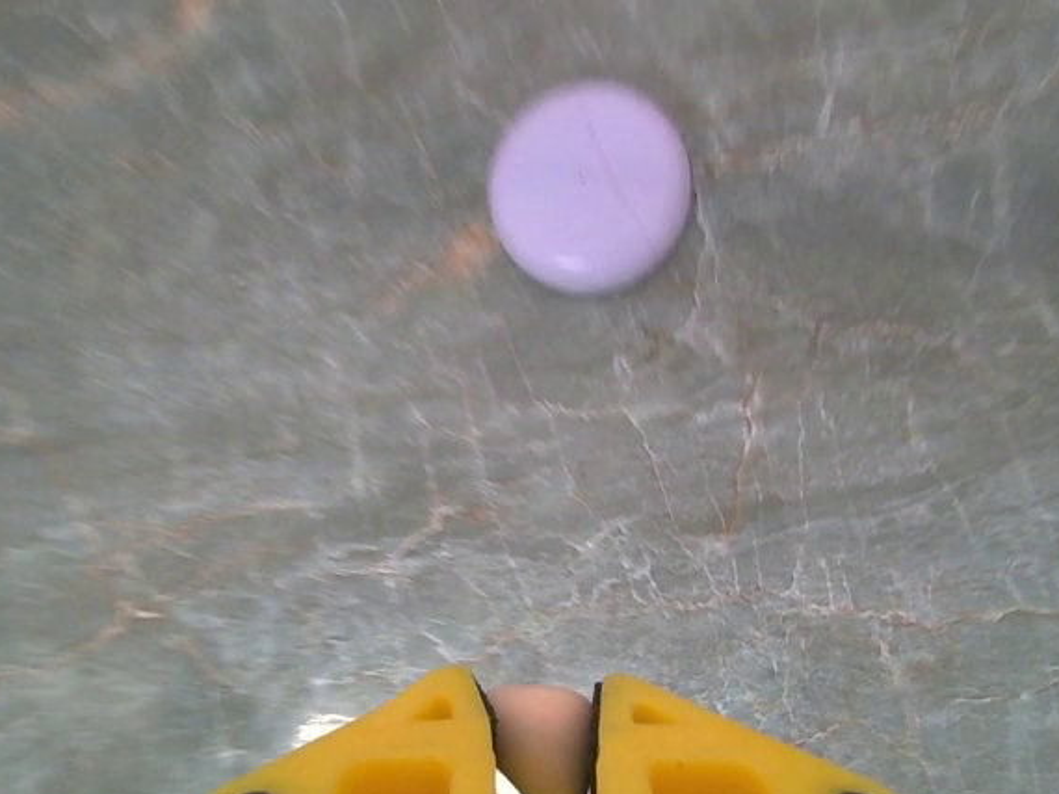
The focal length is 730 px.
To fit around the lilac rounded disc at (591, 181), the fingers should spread 4.8 centimetres.
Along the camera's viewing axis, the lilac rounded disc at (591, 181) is 16.9 centimetres out.
